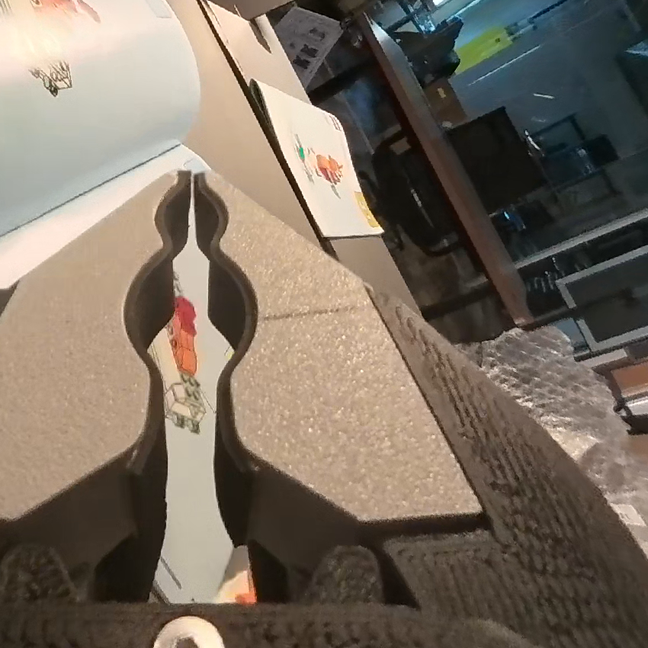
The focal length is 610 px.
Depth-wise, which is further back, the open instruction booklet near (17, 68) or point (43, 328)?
The open instruction booklet near (17, 68)

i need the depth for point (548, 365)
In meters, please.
0.551 m

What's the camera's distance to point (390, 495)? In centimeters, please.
7.3 cm

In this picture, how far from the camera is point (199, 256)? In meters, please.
0.259 m

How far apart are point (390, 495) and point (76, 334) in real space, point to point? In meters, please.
0.046 m

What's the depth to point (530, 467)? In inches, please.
3.1 in

